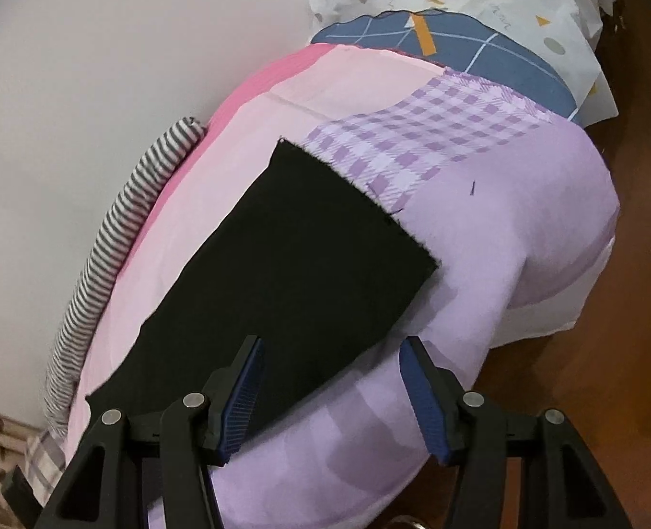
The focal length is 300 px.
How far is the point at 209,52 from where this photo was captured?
1.542 feet

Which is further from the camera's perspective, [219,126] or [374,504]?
[219,126]

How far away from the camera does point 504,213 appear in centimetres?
11.7

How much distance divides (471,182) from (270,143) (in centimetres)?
22.4

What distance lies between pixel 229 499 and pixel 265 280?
148 millimetres

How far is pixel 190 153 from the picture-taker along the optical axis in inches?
18.91

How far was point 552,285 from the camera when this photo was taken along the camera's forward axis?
0.120 m

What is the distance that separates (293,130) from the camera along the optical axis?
0.273 metres

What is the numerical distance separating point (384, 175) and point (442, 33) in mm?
267

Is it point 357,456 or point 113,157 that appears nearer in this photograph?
point 357,456

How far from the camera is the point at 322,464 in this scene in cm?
11.8

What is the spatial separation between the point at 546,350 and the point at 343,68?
56.6 cm

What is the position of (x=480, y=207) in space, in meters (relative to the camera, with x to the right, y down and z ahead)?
(0.074, -0.027, 0.124)

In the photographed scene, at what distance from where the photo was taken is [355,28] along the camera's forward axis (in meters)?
0.389

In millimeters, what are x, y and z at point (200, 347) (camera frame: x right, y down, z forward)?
(-93, 62, 199)

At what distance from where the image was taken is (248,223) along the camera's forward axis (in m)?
0.220

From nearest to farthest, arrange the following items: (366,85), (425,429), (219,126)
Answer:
(425,429)
(366,85)
(219,126)

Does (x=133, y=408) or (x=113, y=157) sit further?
(x=113, y=157)

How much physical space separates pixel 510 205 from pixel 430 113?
0.151 metres

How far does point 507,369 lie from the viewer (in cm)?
43.4

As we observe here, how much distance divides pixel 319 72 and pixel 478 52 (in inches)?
8.83

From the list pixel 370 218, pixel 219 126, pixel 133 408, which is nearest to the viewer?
pixel 370 218

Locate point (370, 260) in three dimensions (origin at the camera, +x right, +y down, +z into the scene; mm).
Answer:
(22, -2, 143)
